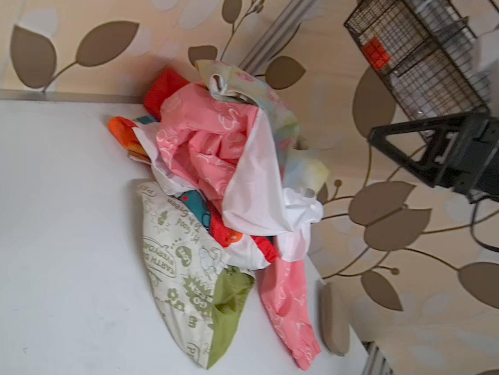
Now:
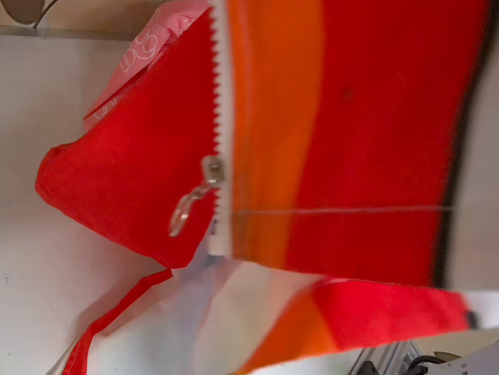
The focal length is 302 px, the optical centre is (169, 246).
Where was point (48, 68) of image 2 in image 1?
[58, 131]
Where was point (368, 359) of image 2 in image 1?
out of view
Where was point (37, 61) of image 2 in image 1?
[47, 124]
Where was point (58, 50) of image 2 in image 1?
[66, 113]
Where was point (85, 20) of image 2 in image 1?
[91, 84]
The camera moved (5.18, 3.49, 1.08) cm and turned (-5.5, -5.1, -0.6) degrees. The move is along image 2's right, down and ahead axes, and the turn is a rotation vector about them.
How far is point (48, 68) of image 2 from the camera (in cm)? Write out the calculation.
Same point in image 1: (58, 131)
Lens distortion: small, but non-square pixels can throw off triangulation
Estimated depth ≈ 44.7 cm
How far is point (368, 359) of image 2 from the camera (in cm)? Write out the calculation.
Same point in image 1: out of view, so can't triangulate
Estimated depth ≈ 60.4 cm
